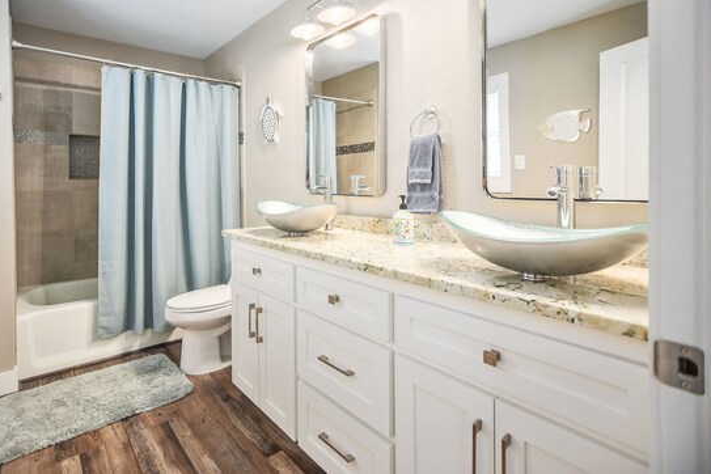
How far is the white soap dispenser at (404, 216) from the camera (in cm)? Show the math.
Edges: (402, 194), (404, 245)
Actual size ≈ 19.9 cm
Size in the image = sqrt((404 - 402)^2 + (245 - 194)^2) = 51 px
Focal length ≈ 380 px
Distance = focal length * actual size / size in the image = 380 * 19.9 / 51 = 148.3 cm
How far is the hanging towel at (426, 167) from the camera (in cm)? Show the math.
Edges: (424, 134), (424, 213)
Actual size ≈ 32.7 cm
Size in the image = 213 - 134 = 79 px
Distance = focal length * actual size / size in the image = 380 * 32.7 / 79 = 157.3 cm
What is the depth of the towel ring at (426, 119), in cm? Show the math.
Edges: (428, 106), (428, 134)
Actual size ≈ 11.9 cm
Size in the image = 134 - 106 = 28 px
Distance = focal length * actual size / size in the image = 380 * 11.9 / 28 = 161.5 cm
